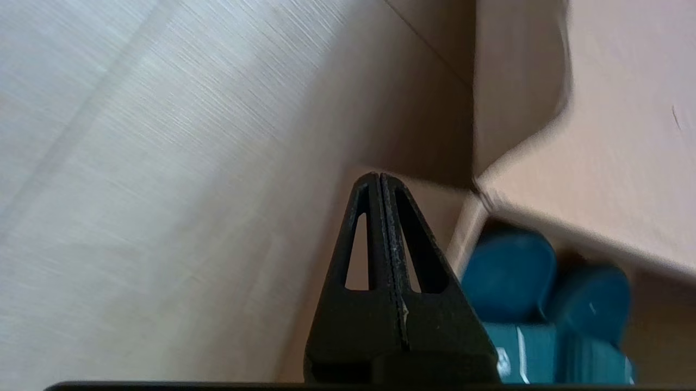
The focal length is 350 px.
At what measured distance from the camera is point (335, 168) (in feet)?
0.722

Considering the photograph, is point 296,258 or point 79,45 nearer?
point 79,45

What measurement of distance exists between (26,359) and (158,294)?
0.070 m

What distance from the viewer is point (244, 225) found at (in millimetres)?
207

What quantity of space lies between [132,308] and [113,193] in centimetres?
6.7

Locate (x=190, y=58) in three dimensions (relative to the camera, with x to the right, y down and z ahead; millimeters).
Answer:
(-78, -70, 175)

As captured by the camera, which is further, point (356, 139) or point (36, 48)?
point (356, 139)

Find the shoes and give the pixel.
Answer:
[508, 274]

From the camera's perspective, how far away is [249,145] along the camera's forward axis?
0.196 metres

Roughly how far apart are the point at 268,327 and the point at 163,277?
7.3 centimetres

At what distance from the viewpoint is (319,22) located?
19.9 cm

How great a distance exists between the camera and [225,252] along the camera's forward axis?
0.679 feet

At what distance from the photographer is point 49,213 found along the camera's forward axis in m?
0.172

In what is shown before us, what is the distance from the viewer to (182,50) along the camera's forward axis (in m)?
0.173

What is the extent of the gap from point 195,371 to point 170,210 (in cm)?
10.6

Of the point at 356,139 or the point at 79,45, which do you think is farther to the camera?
the point at 356,139

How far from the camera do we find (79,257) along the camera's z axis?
0.594 ft

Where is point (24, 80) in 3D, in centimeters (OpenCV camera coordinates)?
(-14.3, -5.3, 15.6)
